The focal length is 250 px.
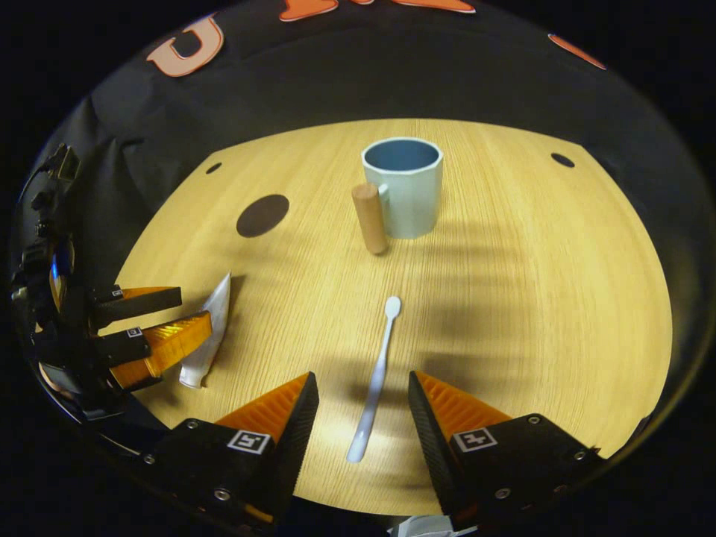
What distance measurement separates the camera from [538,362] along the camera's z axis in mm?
148

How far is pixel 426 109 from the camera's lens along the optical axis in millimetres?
405

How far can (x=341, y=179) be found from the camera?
34.3cm

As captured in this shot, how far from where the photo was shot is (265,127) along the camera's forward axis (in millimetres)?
524

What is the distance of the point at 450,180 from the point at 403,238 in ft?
0.47

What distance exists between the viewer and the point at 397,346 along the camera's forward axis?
190mm

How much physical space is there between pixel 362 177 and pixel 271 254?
18.6 cm

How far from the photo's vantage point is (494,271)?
208 millimetres

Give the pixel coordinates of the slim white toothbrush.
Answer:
[376,373]

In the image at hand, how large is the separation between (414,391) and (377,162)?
9.26 inches

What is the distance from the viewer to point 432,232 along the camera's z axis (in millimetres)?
251

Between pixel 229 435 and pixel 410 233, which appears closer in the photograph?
pixel 229 435

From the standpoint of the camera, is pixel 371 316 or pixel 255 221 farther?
pixel 255 221

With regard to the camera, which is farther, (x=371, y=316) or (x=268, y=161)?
(x=268, y=161)

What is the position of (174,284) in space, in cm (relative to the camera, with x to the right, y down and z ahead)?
(-28.8, 2.6, 29.2)

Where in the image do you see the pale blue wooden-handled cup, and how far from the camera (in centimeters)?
(403, 186), 19.8 centimeters

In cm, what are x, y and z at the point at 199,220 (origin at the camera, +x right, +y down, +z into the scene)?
(-30.4, -10.7, 37.8)

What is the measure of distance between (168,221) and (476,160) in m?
0.66

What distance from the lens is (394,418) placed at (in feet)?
0.51
